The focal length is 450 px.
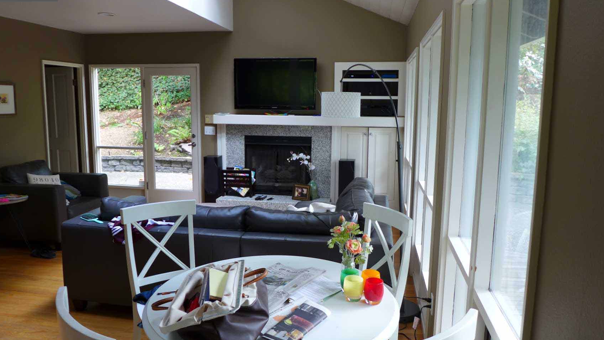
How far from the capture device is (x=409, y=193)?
15.3 feet

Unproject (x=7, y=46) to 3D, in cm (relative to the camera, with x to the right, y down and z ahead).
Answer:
(-333, -140, 507)

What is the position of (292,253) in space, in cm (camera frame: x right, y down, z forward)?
(-6, 52, 277)

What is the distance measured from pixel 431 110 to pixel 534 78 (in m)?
2.28

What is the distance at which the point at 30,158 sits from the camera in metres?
5.40

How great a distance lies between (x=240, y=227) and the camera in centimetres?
294

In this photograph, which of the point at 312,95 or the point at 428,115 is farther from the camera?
the point at 312,95

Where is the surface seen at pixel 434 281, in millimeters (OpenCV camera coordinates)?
(770, 649, 2620)

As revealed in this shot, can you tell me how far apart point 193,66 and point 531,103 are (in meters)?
5.48

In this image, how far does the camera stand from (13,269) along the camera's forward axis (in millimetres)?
4055

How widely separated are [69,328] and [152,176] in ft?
18.4

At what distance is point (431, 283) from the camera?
2722mm

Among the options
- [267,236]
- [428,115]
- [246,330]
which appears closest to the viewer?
[246,330]

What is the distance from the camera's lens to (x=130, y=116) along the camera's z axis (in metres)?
6.48

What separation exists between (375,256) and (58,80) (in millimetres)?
5592

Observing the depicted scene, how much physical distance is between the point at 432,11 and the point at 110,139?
16.9 feet

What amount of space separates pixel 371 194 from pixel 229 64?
10.9 ft

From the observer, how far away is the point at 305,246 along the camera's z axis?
2753 mm

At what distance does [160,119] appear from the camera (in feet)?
20.8

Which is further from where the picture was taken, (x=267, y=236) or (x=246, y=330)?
(x=267, y=236)

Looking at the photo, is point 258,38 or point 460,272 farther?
point 258,38

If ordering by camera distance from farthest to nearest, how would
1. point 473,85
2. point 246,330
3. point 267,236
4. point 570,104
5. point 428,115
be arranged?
point 428,115 > point 267,236 > point 473,85 > point 246,330 > point 570,104

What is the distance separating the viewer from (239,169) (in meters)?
6.01
